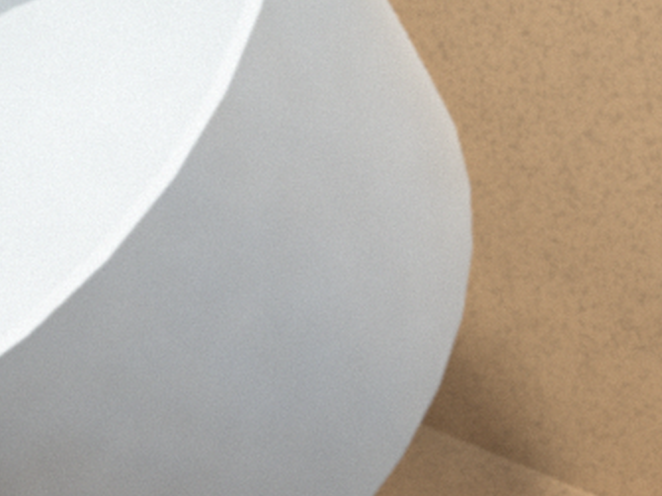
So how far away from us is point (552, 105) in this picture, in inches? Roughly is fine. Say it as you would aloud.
twenty-four inches
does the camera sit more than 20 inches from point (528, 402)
yes
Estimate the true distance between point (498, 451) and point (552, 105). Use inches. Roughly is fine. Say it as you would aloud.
six inches
